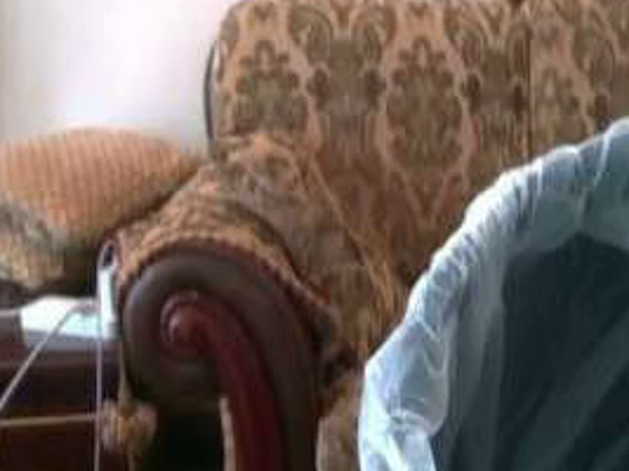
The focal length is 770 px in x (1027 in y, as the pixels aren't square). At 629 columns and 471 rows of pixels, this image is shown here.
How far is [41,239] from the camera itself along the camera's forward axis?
5.198ft

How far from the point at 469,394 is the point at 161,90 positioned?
1994 millimetres

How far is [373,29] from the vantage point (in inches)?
73.60

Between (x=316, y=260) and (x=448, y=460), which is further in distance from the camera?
(x=316, y=260)

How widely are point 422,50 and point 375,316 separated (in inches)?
24.72

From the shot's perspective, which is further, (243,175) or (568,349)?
(243,175)

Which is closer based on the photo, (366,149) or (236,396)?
(236,396)

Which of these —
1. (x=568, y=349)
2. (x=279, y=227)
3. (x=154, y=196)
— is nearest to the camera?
(x=568, y=349)

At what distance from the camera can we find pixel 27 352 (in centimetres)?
138.2

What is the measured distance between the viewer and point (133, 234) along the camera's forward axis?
1.414 metres

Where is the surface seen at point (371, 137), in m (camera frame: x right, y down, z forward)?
(0.135, -0.173, 1.846)

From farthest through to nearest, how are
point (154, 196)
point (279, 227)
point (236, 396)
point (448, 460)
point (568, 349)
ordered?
point (154, 196) → point (279, 227) → point (236, 396) → point (568, 349) → point (448, 460)

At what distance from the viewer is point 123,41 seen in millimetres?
2145

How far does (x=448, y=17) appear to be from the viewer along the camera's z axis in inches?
74.33

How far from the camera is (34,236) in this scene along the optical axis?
1595 millimetres

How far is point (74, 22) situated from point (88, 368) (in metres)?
1.012

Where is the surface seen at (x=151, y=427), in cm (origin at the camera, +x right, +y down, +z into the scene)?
(-28.2, 25.1, 132.1)

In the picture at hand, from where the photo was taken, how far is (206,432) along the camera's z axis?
53.96 inches

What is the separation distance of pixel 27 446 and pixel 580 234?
1.294 metres

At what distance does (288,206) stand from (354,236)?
0.493ft

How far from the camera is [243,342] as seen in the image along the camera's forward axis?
128.1 cm

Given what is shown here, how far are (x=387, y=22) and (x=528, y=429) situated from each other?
5.389 ft

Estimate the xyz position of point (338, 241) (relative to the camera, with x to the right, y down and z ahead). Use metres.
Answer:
(0.044, 0.010, 1.454)
